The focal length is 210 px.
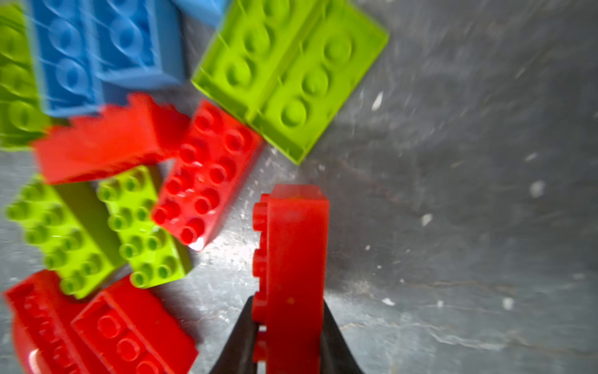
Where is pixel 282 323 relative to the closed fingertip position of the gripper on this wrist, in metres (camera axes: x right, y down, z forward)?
(0.000, -0.009, -0.027)

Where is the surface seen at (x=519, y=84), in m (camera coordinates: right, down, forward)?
(0.107, -0.044, 0.096)

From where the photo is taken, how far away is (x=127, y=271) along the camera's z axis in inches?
5.33

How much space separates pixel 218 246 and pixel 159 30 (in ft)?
0.345

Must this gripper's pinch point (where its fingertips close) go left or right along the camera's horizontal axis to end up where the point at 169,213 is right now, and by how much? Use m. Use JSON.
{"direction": "left", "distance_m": 0.055}

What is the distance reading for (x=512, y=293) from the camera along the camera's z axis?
0.353ft

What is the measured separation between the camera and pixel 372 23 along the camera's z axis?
8.8 centimetres

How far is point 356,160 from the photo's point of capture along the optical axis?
0.359 ft

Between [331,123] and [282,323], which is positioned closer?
[282,323]

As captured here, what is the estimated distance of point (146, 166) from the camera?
0.379 ft

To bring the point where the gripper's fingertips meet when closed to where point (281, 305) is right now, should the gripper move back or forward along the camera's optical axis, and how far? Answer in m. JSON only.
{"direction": "back", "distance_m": 0.028}

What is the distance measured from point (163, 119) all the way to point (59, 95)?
0.191 ft

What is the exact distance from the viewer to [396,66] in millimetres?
101

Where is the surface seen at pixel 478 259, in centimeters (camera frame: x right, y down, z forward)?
(9.9, 3.5, 10.8)

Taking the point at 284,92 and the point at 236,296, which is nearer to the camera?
the point at 284,92

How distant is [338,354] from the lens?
61 millimetres

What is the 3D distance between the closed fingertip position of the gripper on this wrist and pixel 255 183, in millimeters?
60

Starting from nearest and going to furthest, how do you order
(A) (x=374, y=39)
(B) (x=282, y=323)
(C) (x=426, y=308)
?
(B) (x=282, y=323) < (A) (x=374, y=39) < (C) (x=426, y=308)

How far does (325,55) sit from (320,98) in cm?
1.8

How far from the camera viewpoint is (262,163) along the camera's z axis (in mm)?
116

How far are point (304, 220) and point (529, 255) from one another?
0.125 metres

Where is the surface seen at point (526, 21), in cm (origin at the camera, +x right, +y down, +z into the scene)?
(10.6, -6.8, 9.2)

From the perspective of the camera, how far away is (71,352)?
0.391 ft

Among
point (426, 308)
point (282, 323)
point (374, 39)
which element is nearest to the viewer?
point (282, 323)

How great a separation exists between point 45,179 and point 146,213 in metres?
0.043

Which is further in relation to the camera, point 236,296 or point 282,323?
point 236,296

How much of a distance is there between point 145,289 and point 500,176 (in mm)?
202
